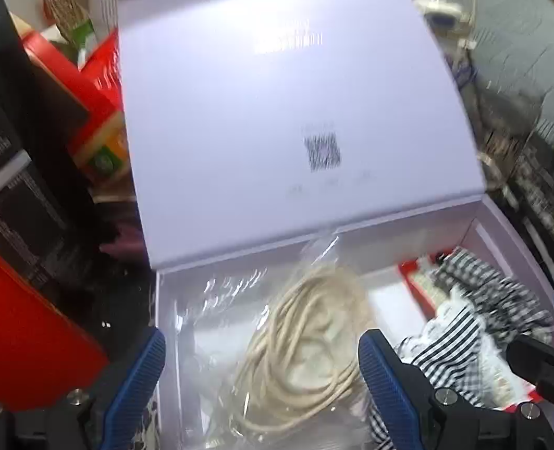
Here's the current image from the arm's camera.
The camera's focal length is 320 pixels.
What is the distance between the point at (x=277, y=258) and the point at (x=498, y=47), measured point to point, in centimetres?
59.2 centimetres
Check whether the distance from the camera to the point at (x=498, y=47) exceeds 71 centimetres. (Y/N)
N
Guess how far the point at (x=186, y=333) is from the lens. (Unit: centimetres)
19.0 centimetres
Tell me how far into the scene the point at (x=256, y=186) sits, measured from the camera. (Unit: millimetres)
177 millimetres
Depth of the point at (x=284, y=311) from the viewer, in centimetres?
13.0 centimetres
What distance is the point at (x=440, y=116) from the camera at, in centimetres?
18.5 centimetres
